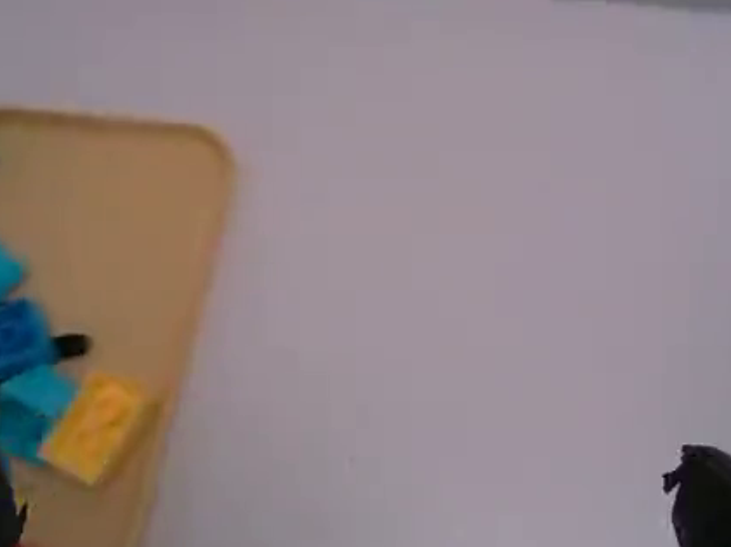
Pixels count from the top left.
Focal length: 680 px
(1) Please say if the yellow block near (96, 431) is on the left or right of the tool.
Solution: left
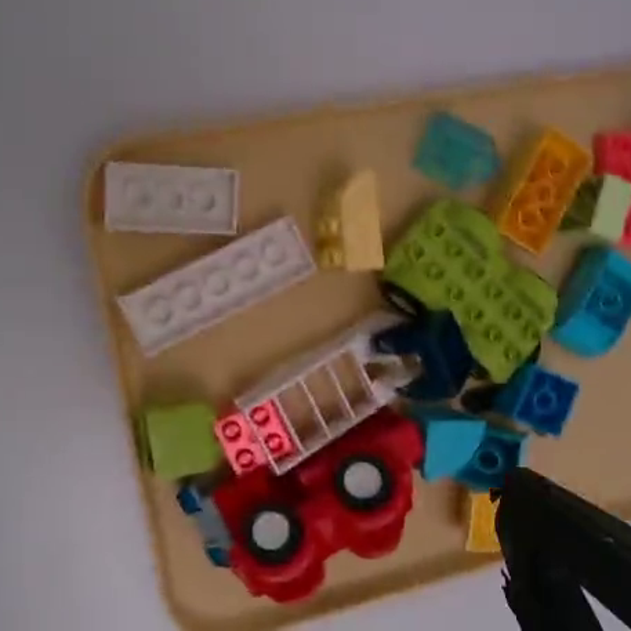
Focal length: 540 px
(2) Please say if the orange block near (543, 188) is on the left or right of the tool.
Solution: right
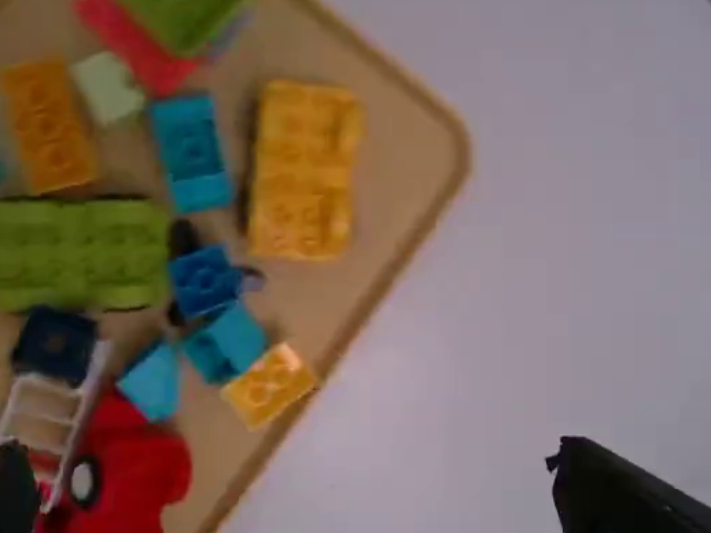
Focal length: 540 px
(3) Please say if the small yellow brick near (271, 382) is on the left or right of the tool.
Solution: left
